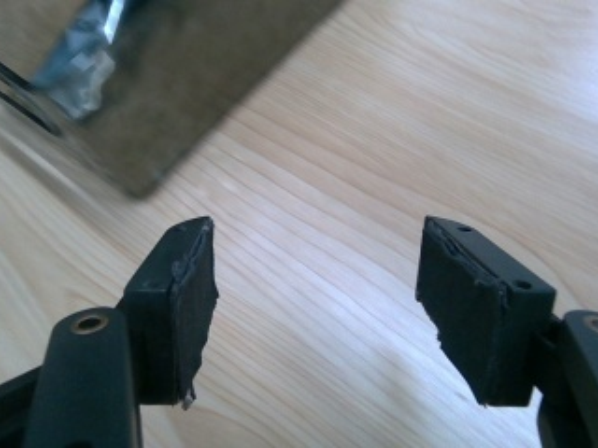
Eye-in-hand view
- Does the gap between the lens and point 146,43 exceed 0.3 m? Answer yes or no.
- No.
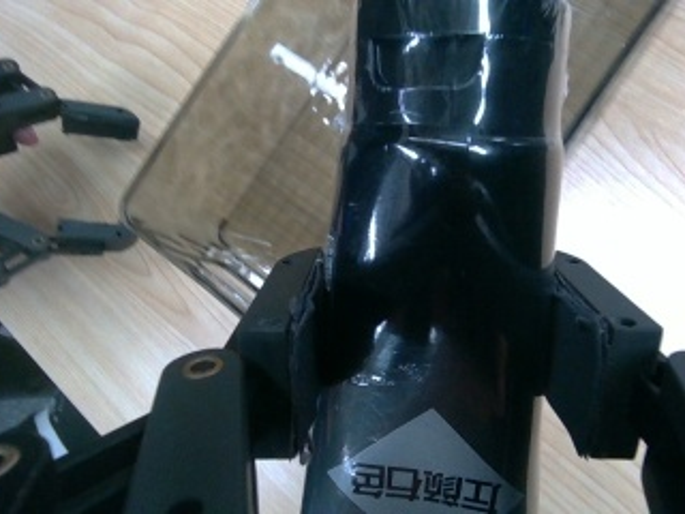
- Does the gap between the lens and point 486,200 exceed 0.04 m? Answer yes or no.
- Yes.
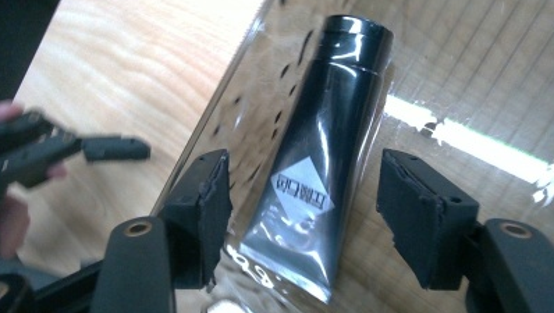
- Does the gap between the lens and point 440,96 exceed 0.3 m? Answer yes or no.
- No.
